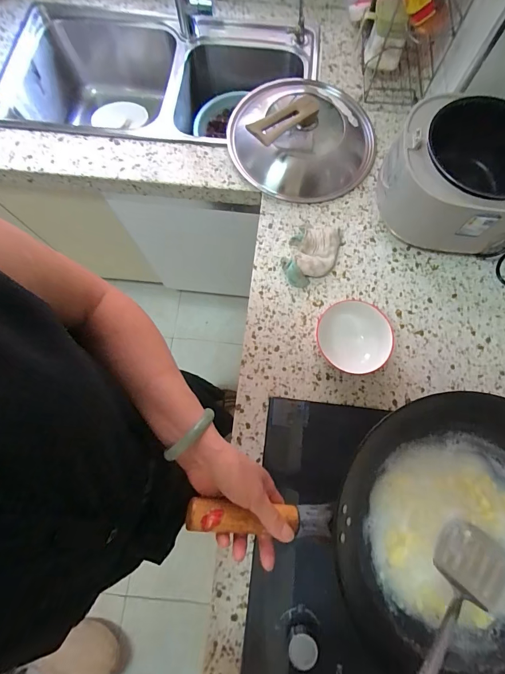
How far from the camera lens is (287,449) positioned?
581 millimetres

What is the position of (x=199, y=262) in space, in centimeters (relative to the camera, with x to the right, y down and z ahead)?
(-16.5, -24.2, 107.9)

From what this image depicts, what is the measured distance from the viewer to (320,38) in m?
0.802

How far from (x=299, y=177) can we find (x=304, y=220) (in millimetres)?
92

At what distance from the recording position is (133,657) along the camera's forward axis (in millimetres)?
1169

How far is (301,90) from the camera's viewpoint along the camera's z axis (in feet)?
2.337

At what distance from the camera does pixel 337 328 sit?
24.19 inches

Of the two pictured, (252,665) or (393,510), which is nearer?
(393,510)

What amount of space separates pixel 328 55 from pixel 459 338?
2.402ft

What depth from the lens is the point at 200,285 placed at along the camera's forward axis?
1.265m

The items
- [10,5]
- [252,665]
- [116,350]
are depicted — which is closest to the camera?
[116,350]

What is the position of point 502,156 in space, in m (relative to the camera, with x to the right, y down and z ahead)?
(0.454, -0.327, 0.581)

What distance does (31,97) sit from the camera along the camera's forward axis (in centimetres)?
84.3

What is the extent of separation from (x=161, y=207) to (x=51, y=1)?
2.022 ft

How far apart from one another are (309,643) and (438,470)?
0.291 meters

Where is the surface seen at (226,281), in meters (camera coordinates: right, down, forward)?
(-0.086, -0.197, 1.170)

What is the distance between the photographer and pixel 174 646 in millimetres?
1192

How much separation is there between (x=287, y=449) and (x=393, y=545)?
19.1 cm

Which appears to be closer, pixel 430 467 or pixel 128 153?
pixel 430 467

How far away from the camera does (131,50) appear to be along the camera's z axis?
89.5 centimetres

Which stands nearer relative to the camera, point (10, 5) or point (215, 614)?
point (215, 614)

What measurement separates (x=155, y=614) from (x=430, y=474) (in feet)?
3.785

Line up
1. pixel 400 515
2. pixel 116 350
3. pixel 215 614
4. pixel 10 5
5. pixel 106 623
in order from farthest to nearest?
1. pixel 106 623
2. pixel 10 5
3. pixel 215 614
4. pixel 400 515
5. pixel 116 350
